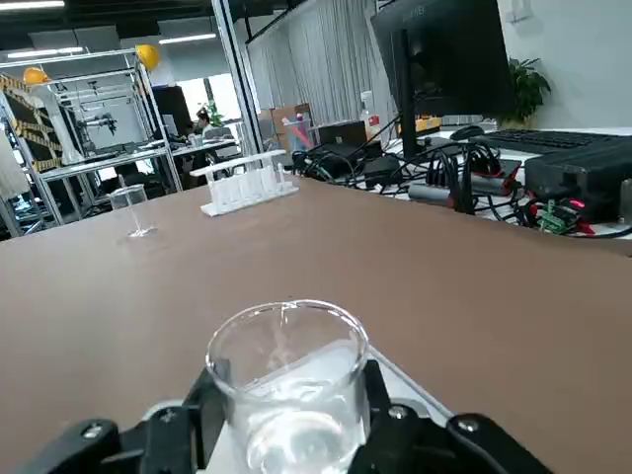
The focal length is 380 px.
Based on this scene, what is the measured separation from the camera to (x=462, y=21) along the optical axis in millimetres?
831

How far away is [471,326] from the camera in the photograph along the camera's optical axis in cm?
30.7

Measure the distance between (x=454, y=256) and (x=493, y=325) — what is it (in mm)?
138

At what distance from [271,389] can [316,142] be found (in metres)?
1.13

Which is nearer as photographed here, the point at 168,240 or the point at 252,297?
the point at 252,297

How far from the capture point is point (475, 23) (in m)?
0.81

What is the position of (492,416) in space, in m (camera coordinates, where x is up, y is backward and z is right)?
(-0.105, -0.224, 0.103)

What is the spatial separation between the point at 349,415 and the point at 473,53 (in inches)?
35.98

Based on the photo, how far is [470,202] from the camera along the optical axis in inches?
22.24

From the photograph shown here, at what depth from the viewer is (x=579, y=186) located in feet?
1.61

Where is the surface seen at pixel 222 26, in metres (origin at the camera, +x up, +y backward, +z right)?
(0.662, -1.183, -0.295)

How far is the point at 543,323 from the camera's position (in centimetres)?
29.2

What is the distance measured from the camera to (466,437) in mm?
94

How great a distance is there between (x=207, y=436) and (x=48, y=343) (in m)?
0.41

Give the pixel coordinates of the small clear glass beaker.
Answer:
[291,396]

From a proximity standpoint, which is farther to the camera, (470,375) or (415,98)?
(415,98)

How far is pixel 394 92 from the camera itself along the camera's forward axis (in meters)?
1.13

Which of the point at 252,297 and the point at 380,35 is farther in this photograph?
the point at 380,35
